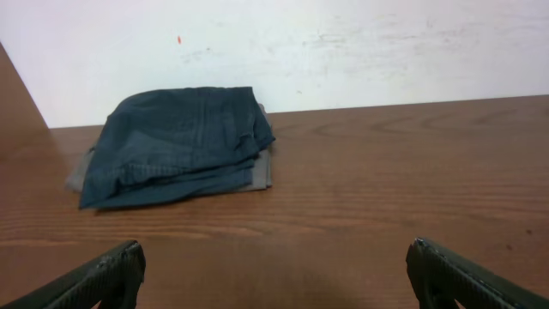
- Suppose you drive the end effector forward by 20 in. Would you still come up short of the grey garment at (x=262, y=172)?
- no
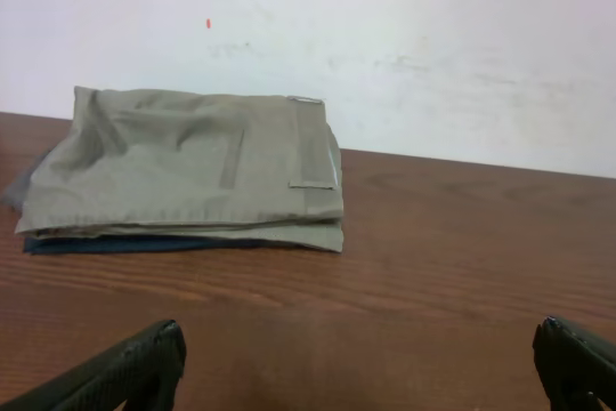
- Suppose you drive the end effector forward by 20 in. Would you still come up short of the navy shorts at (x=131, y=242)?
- no
